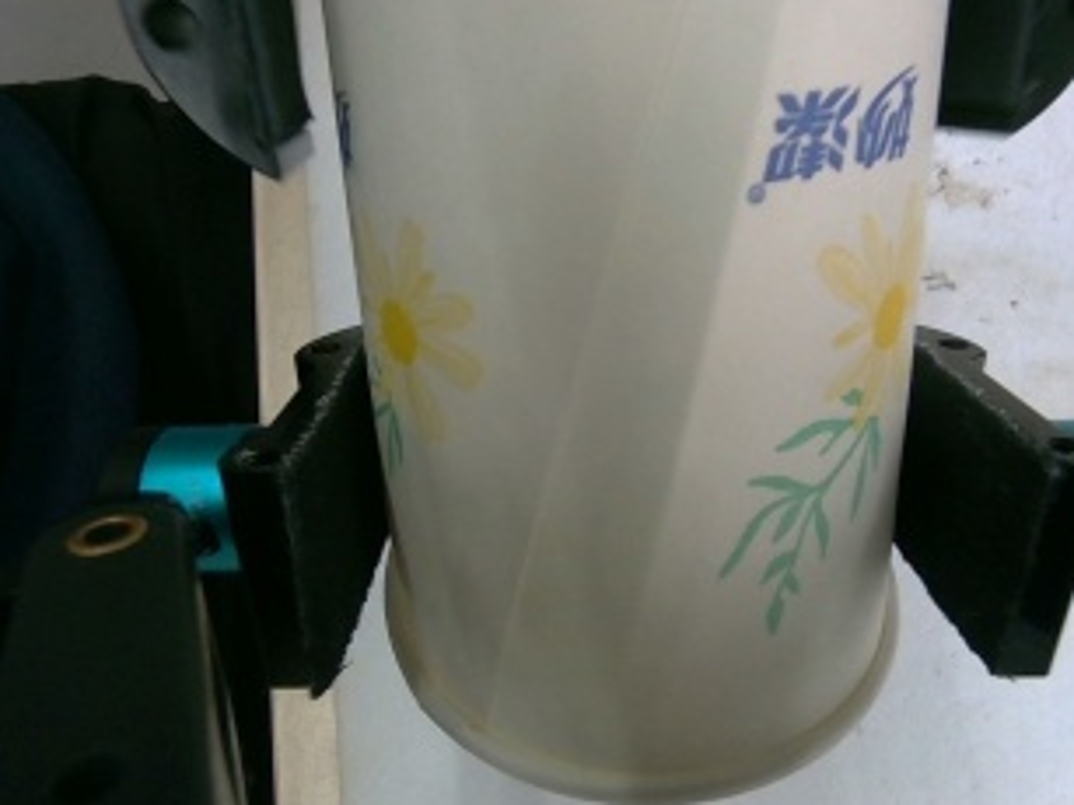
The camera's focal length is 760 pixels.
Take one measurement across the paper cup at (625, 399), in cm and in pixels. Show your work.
Actual size ≈ 5.8 cm
Edges: (376, 399), (904, 399)
Size in the image = 904 − 376 = 528 px
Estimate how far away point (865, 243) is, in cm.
7.2
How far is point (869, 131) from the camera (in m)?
0.068
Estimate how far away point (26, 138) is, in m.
0.278
